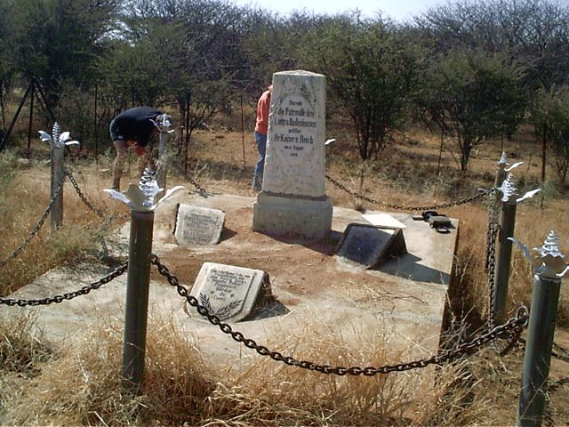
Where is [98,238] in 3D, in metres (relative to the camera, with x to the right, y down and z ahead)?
(-1.74, 0.24, 6.46)

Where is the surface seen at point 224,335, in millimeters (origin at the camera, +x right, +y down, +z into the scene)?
(-398, 810, 4578)

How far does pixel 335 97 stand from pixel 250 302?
34.0ft

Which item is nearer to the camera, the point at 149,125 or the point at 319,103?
the point at 319,103

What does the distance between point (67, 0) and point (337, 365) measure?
15136 millimetres

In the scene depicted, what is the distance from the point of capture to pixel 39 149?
15.0 m

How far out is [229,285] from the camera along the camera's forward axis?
5.14 meters

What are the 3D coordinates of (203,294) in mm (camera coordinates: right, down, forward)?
(-601, 594, 5102)

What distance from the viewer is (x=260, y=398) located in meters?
3.46

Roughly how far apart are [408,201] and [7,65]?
10.7 meters

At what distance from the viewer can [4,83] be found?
58.1 feet

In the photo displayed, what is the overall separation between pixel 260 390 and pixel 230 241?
349 cm

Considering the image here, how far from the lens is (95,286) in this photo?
382 cm

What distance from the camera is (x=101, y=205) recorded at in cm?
819

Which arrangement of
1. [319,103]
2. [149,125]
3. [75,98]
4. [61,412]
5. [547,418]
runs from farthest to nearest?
[75,98]
[149,125]
[319,103]
[547,418]
[61,412]

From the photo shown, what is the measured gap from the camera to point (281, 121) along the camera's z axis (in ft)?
22.9

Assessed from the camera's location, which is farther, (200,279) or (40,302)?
(200,279)

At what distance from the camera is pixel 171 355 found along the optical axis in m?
3.60

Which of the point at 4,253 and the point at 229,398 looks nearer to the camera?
the point at 229,398

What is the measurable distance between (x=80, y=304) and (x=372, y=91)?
10.2 m

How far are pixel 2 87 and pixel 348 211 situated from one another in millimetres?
11796

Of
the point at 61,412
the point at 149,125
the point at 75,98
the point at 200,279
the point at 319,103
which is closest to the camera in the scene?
the point at 61,412

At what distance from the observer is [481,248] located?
24.5ft
